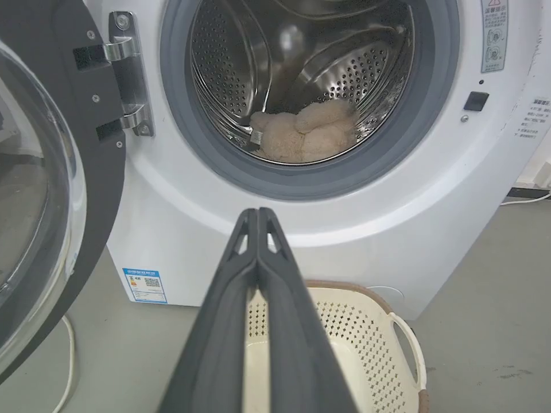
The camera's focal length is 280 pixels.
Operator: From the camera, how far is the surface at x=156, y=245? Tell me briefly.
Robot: 47.0 centimetres, roughly.
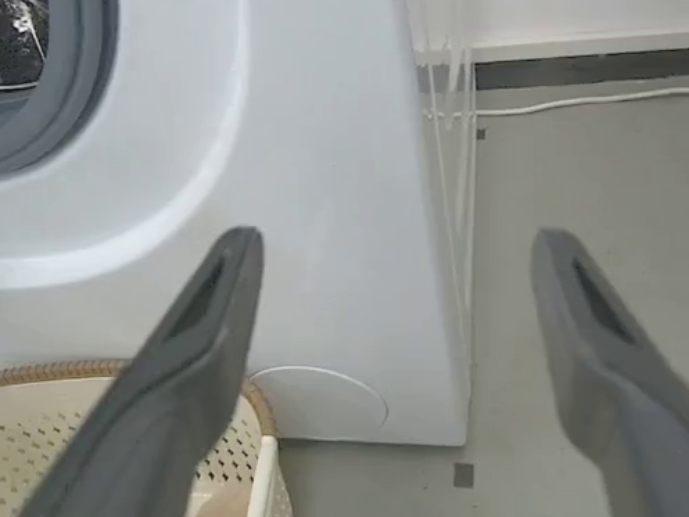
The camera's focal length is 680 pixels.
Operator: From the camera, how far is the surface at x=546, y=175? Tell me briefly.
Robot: 78.5 centimetres, roughly.
